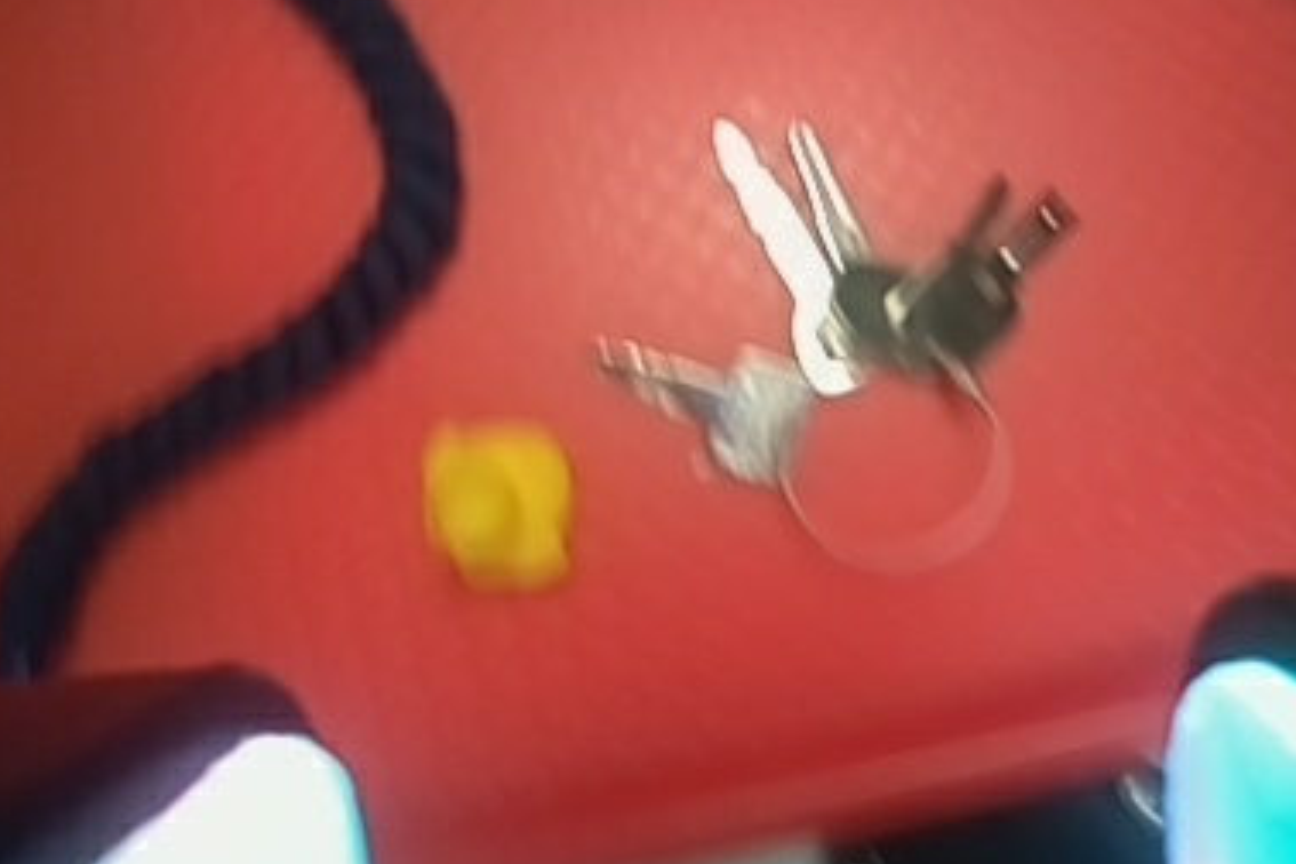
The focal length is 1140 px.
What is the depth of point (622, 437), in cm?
24.5
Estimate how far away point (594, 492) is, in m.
0.243
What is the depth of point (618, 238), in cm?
24.9
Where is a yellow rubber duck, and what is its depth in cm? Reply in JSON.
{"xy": [495, 481], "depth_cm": 22.6}
